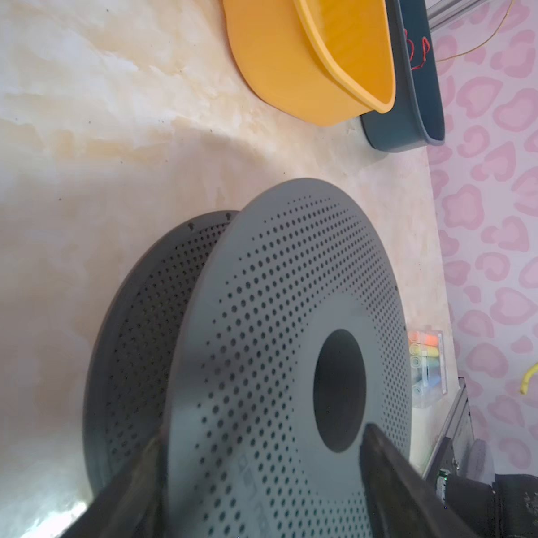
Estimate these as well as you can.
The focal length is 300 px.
**Question:** Of two statements, 'the dark grey perforated spool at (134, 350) is left of the centre' and 'the dark grey perforated spool is right of the centre', which is false, the second or the first?
**Answer:** the second

**Question:** If the gripper shifted slightly right, as seen from its camera, would its distance to the dark grey perforated spool become smaller or larger?
**Answer:** larger

